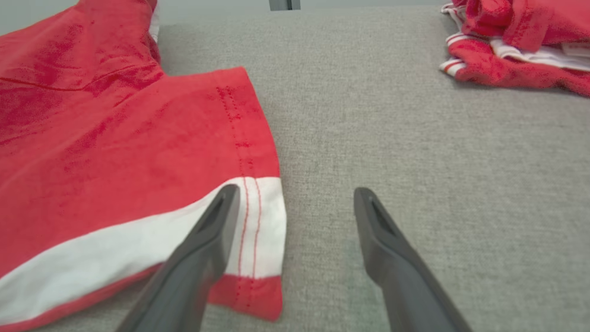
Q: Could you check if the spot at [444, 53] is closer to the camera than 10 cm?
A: no
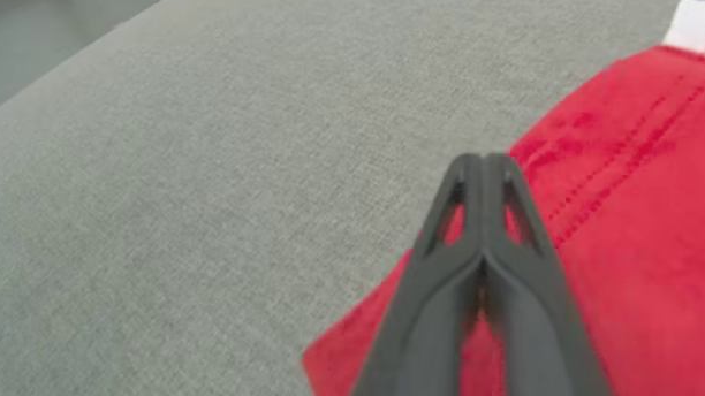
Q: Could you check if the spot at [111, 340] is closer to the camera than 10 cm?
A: no
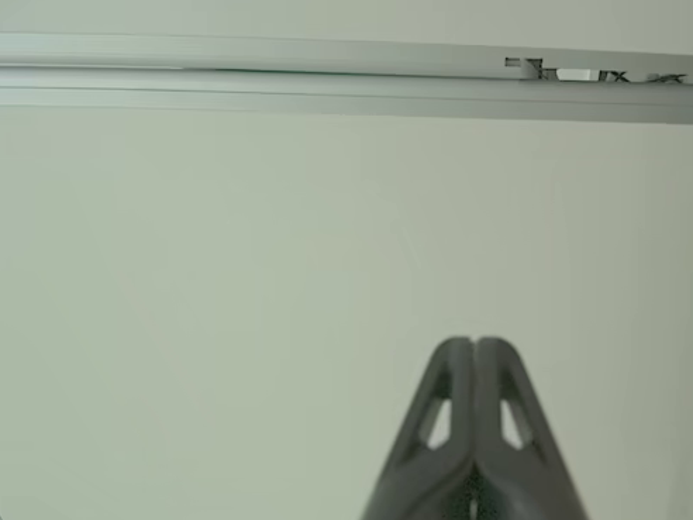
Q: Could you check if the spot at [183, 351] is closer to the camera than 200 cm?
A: yes
